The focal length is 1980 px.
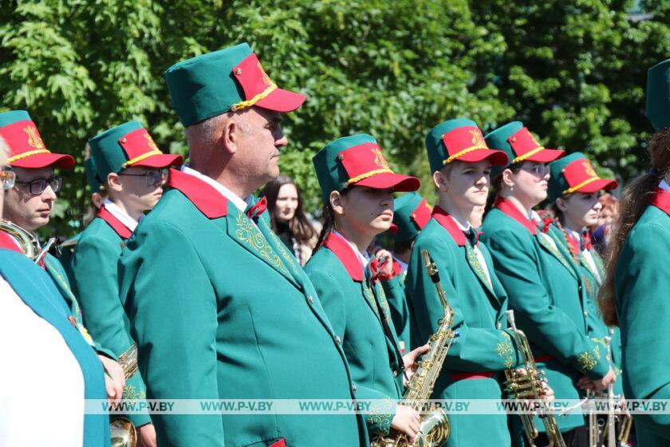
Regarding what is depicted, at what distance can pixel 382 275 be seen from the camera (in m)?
10.5

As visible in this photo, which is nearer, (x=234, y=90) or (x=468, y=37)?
(x=234, y=90)

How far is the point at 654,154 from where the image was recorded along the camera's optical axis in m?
7.47

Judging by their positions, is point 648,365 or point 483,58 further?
point 483,58

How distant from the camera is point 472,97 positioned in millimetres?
26094

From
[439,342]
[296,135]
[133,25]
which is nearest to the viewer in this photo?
[439,342]

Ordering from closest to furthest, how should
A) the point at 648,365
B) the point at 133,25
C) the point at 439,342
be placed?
the point at 648,365, the point at 439,342, the point at 133,25

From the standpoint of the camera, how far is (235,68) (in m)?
7.29

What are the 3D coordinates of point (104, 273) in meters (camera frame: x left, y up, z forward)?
(1.34, -0.29, 11.59)

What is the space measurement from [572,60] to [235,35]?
74.2ft

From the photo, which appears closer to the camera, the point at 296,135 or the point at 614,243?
the point at 614,243

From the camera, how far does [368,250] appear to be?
640 inches

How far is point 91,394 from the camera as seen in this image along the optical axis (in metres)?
5.05

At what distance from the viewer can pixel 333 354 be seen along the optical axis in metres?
7.00

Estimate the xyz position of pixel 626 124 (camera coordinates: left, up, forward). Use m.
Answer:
(-6.05, 2.06, 41.12)

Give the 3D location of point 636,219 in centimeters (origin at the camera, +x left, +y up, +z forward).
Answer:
(-111, 1, 732)

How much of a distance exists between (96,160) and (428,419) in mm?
3945

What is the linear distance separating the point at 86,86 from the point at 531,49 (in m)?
23.6

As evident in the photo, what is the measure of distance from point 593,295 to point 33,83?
5366mm

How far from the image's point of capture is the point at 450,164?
1245 centimetres

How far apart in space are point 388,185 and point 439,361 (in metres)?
1.08

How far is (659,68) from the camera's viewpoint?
7355 mm

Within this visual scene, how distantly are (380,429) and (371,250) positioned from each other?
7.32m
